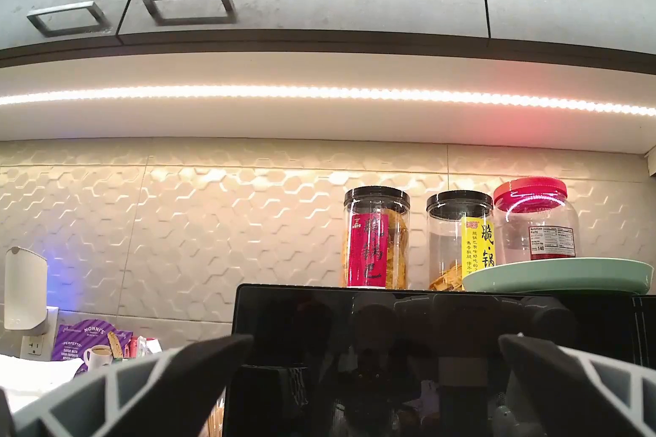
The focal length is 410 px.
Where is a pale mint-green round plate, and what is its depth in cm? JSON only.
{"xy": [579, 272], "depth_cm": 31.8}
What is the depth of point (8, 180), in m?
0.80
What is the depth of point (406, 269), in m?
0.57
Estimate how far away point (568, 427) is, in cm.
8.3
